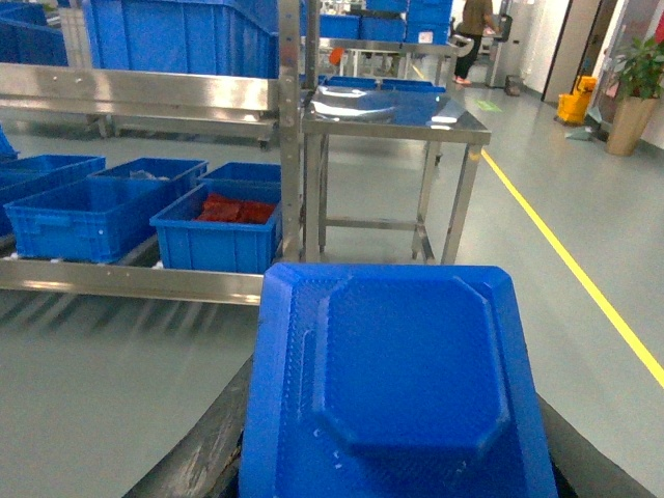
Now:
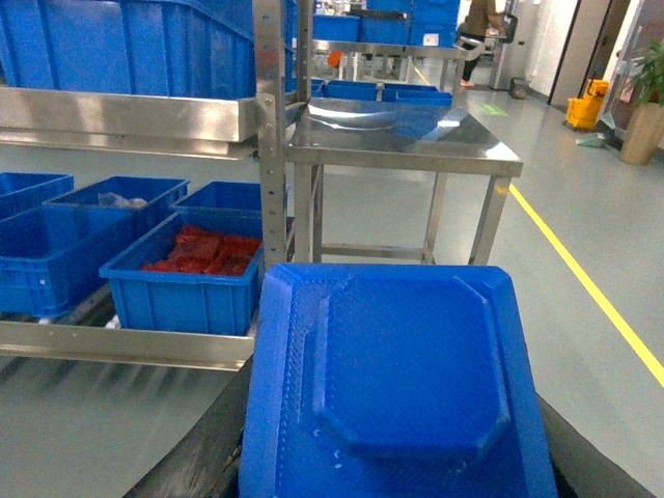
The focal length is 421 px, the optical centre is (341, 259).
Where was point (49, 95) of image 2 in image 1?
[124, 75]
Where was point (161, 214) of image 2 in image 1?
[186, 187]
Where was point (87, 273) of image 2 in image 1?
[132, 230]
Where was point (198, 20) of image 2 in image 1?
[237, 18]
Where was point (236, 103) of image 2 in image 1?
[266, 80]
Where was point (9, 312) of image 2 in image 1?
[72, 258]
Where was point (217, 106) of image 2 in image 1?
[251, 83]
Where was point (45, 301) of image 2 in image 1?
[102, 248]
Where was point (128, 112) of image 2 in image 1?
[184, 87]
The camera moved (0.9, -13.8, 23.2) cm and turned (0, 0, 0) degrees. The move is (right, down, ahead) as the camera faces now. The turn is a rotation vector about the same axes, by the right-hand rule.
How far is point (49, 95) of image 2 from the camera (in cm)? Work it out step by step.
In image 1: (124, 75)
Lens distortion: small
With the camera's turn undone = (124, 75) rotated by (0, 0, 0) degrees = (124, 75)
Disparity in x = 124 - 49 = 75 px
Pixels from centre = 124 - 341 = -217 px
Depth = (focal length · move right - pixels from centre · move ahead) / disparity = (421 · 0.9 - (-217) · 23.2) / 75 = (378.9 - (-5034.4)) / 75 = 5413.3 / 75 = 72.2 cm
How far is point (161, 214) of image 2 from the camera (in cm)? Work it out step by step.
In image 1: (186, 187)
Lens distortion: small
With the camera's turn undone = (186, 187) rotated by (0, 0, 0) degrees = (186, 187)
Disparity in y = 187 - 214 = -27 px
Pixels from centre = 187 - 259 = -72 px
Depth = (focal length · move down - pixels from centre · move ahead) / disparity = (421 · (-13.8) - (-72) · 23.2) / (-27) = (-5809.8 - (-1670.4)) / (-27) = -4139.4 / (-27) = 153.3 cm
